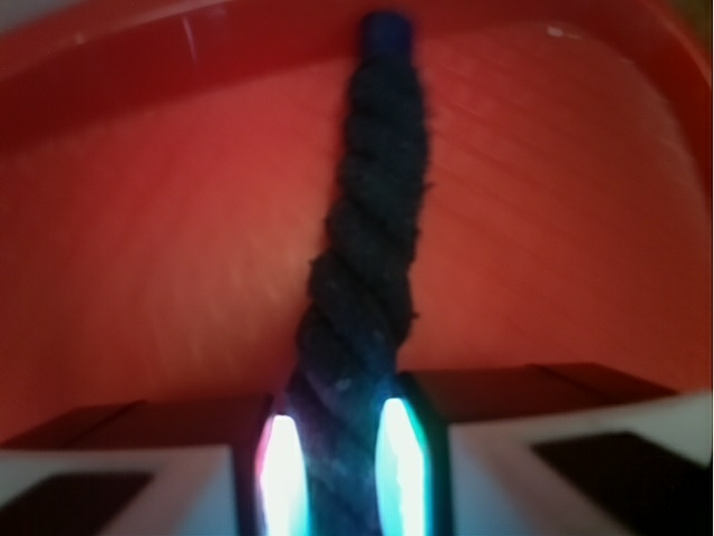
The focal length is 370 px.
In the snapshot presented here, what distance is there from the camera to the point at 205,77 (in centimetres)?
7.9

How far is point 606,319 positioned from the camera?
0.09 meters

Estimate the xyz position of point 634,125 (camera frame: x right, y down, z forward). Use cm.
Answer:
(7.9, -4.0, 9.1)

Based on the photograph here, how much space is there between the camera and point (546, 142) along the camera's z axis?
8.9cm

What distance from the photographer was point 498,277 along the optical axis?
0.08 m

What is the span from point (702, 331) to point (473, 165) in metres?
0.08

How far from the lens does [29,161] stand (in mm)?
74

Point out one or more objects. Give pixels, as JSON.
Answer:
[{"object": "blue rope", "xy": [368, 257]}]

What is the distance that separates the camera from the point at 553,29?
3.59 inches

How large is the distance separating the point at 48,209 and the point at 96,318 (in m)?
0.03

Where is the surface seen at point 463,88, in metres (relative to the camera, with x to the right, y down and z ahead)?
(0.030, -0.045, 0.087)

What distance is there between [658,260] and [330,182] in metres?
0.09

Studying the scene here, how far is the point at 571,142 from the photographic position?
0.09m

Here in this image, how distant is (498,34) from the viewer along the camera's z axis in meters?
0.09

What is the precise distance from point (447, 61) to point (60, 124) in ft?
0.29
